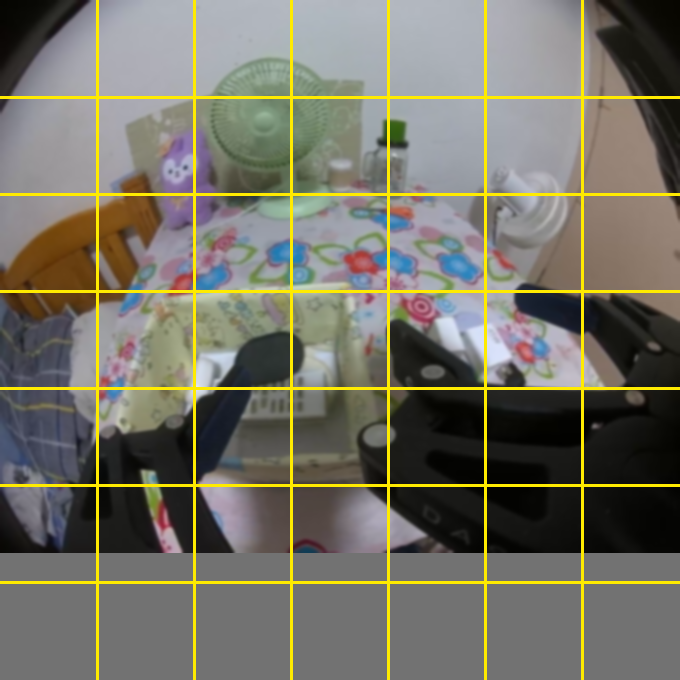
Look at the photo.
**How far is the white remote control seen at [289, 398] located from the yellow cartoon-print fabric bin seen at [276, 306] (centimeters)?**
approximately 8.4 centimeters

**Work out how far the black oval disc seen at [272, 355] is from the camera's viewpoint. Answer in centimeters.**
approximately 24.1 centimeters

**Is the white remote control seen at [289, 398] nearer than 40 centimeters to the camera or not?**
yep

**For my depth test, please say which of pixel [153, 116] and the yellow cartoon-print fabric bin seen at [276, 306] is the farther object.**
pixel [153, 116]

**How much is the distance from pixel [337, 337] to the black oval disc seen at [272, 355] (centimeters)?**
approximately 6.7 centimeters

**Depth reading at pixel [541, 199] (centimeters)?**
approximately 59.9 centimeters

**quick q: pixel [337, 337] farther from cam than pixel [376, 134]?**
nope

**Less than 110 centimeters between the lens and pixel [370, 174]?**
yep

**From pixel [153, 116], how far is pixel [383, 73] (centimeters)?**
approximately 56.8 centimeters

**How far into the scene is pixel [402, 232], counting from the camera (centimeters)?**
approximately 47.6 centimeters

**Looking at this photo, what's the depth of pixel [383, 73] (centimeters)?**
approximately 46.6 centimeters

